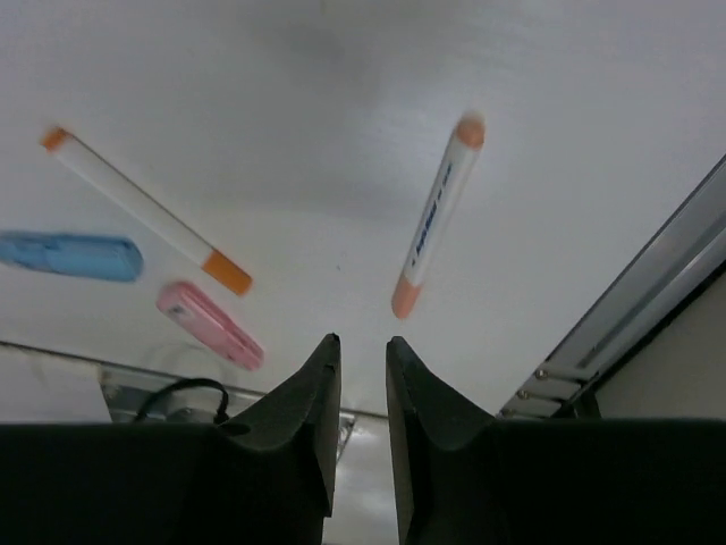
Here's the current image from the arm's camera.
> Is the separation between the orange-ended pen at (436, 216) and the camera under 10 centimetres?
no
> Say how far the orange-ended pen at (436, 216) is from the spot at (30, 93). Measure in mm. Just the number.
194
